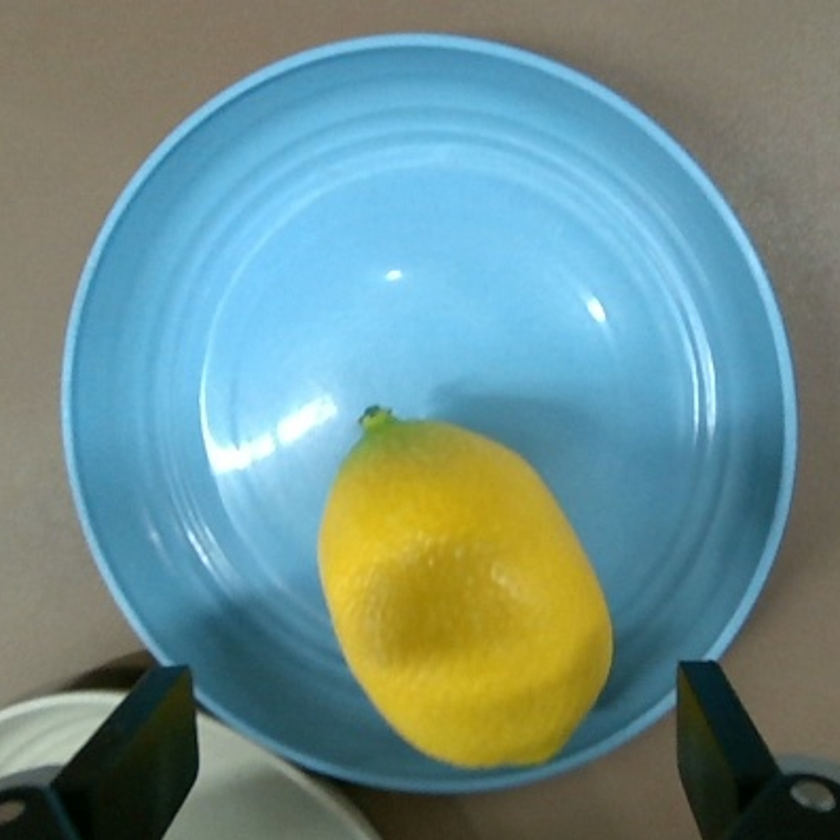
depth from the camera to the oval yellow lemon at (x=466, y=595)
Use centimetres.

Approximately 17.2 centimetres

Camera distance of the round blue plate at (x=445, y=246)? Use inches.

Approximately 8.9 inches

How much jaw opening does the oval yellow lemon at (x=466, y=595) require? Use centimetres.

Approximately 6.0 centimetres

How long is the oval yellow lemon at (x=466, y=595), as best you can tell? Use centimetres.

Approximately 9.2 centimetres

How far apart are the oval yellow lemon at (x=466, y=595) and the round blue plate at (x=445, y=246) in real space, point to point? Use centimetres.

Approximately 9.8 centimetres

